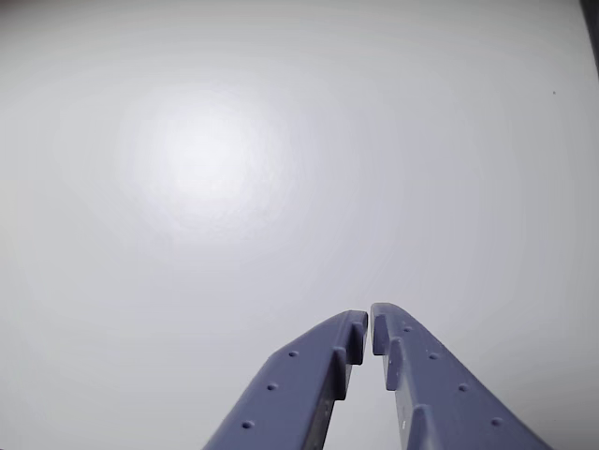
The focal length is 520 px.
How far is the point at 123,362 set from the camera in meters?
0.29

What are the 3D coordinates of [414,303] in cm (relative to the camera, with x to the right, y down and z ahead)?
(4.7, 5.0, 31.0)

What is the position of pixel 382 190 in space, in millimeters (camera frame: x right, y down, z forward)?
(28, -19, 315)

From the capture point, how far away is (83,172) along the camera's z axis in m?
0.30

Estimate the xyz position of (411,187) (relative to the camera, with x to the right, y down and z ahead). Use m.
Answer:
(0.046, -0.022, 0.316)

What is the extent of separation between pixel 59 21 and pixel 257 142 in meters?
0.20

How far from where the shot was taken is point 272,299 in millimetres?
305

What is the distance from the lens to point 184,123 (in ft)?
1.03

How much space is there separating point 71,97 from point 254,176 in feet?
0.49

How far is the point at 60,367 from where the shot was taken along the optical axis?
0.29 m

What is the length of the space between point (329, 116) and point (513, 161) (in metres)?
0.12

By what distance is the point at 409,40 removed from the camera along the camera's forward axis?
0.33 metres

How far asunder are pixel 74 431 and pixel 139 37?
0.933 ft

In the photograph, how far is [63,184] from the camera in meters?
0.30

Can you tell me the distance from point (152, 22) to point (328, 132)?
0.507ft

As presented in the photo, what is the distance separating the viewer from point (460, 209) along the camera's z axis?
0.32 meters

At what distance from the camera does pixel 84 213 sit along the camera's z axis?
30.1 centimetres

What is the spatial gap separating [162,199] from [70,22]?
0.565 ft
